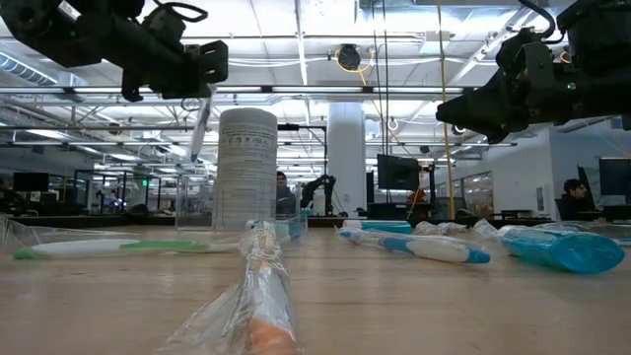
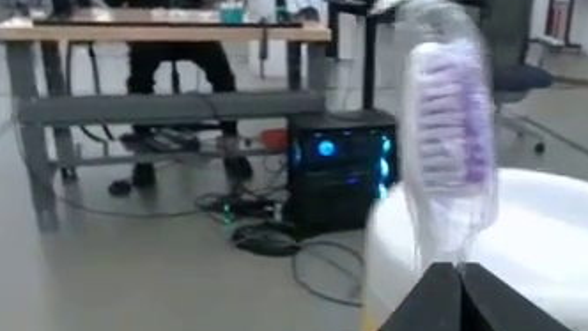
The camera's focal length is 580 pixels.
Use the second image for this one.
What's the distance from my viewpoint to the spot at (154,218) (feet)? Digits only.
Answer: 8.8
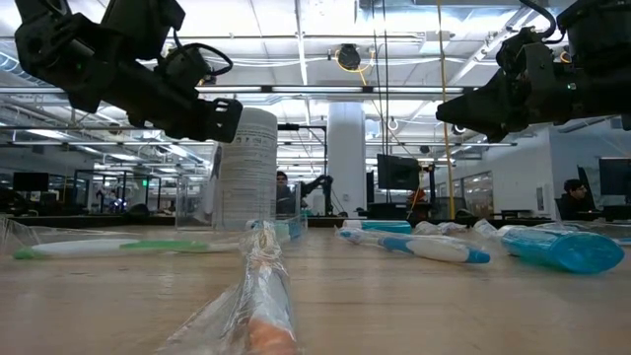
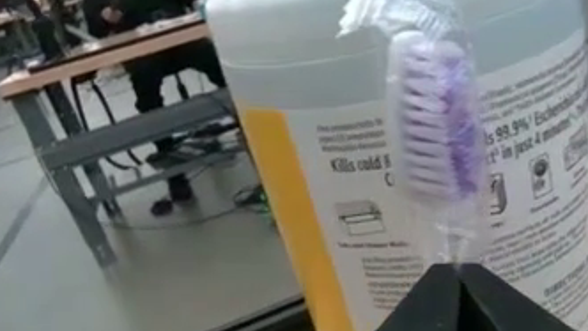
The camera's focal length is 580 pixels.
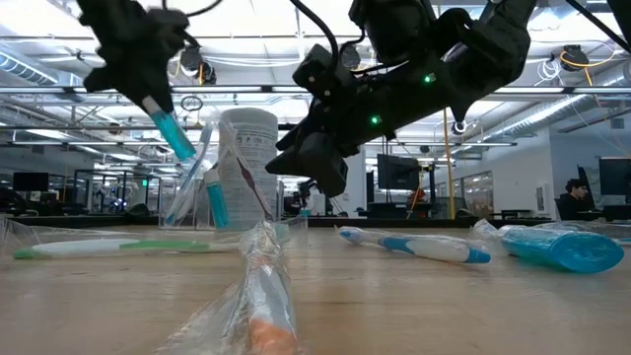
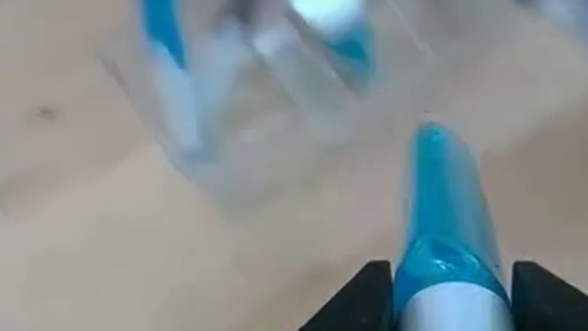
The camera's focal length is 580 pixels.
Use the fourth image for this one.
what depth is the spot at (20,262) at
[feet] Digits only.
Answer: 9.6
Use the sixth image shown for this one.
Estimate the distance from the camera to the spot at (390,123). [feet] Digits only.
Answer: 0.9
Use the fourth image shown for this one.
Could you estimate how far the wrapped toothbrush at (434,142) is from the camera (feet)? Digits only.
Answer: 0.4
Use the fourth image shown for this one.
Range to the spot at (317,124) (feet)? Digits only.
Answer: 0.5
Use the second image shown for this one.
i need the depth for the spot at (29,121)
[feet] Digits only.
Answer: 7.8
